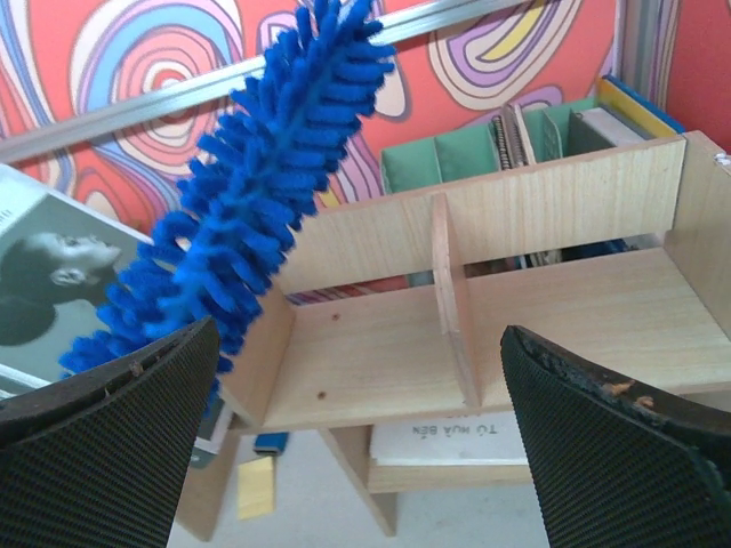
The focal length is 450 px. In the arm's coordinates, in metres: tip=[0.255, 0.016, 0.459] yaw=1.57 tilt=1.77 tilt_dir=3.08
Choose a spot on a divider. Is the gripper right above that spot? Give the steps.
Divider: pixel (450, 282)
Going straight down, the gripper lands: below the image
Gap right in the image ≈ 0.032 m
Gap up in the image ≈ 0.129 m
Image right, in the arm's axes = (cos(yaw), sin(yaw)) = (cos(1.57), sin(1.57)) = (0.001, 1.000)
Image up, in the arm's axes = (-sin(yaw), cos(yaw)) = (-1.000, 0.001)
Move = gap right * image right + gap up * image up = 0.032 * (0.001, 1.000) + 0.129 * (-1.000, 0.001) = (-0.129, 0.032) m
Goal = tip + move = (0.255, 0.016) + (-0.129, 0.032) = (0.126, 0.048) m
Distance to move = sqrt((-0.129)^2 + 0.032^2) = 0.133 m
Lined up (within 0.02 m)? 0.133 >= 0.02, so no
